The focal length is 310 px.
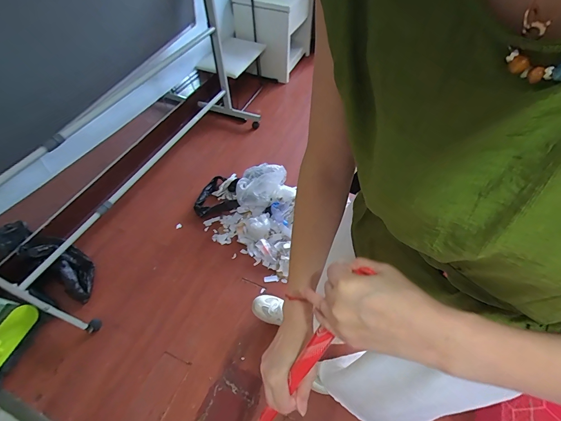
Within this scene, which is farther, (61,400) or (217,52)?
(217,52)

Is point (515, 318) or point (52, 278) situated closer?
point (515, 318)

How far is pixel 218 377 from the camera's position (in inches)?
43.66

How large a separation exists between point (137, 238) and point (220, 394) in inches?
30.64

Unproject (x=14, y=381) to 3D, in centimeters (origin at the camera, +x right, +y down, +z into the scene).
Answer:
(-90.9, 58.3, 104.3)

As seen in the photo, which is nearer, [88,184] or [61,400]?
[61,400]

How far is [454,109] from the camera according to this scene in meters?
0.20

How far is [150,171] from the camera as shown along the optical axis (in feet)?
4.95

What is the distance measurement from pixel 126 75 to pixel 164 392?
1.24 m

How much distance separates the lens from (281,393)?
1.363ft

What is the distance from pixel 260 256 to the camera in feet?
4.58

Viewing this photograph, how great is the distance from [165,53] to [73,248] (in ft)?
3.16

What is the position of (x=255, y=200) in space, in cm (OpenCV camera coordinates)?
(-12.5, -4.7, 149.4)

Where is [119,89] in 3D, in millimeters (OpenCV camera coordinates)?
(-634, -475, 1202)

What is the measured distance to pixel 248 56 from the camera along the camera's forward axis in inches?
79.41

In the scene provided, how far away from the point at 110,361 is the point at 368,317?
119.3cm

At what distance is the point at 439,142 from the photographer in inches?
8.22

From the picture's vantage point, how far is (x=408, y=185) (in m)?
0.23

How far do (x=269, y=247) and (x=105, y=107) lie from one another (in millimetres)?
853

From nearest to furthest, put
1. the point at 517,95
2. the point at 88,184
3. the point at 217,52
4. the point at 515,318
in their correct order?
the point at 517,95 < the point at 515,318 < the point at 88,184 < the point at 217,52

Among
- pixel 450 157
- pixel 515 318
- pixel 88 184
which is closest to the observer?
pixel 450 157

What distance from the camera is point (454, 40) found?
0.636ft

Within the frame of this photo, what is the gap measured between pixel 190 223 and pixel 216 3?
1311 mm
